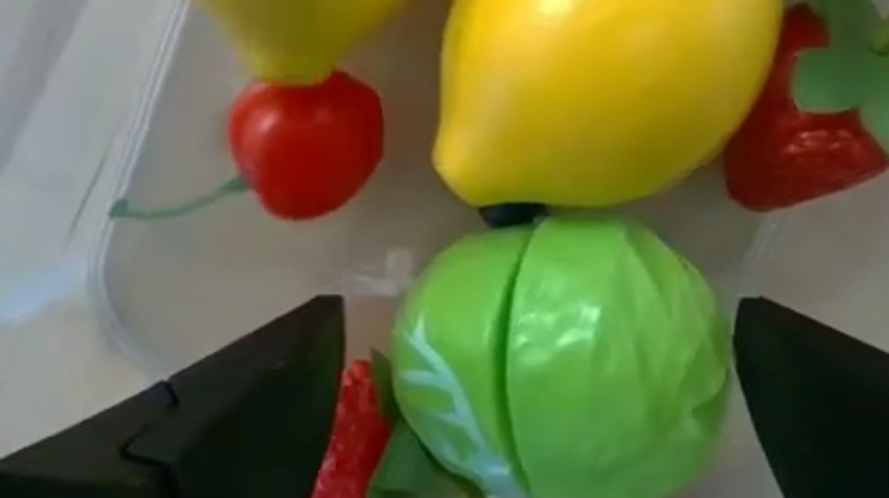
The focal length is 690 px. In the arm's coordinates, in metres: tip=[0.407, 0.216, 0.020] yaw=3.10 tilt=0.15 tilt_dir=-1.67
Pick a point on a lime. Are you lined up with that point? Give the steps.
Lime: pixel (559, 361)
Going straight down, the gripper lands at: (557, 334)
Gap right in the image ≈ -0.001 m
Gap up in the image ≈ 0.002 m
Image right, in the arm's axes = (cos(yaw), sin(yaw)) = (cos(3.10), sin(3.10)) = (-0.999, 0.042)
Image up, in the arm's axes = (-sin(yaw), cos(yaw)) = (-0.042, -0.999)
Move = gap right × image right + gap up × image up = -0.001 × (-0.999, 0.042) + 0.002 × (-0.042, -0.999) = (0.001, -0.002) m
Goal = tip + move = (0.407, 0.216) + (0.001, -0.002) = (0.408, 0.214) m
Distance to move = √(0.001² + (-0.002)²) = 0.002 m
Lined up (within 0.02 m)? 0.002 < 0.02, so yes
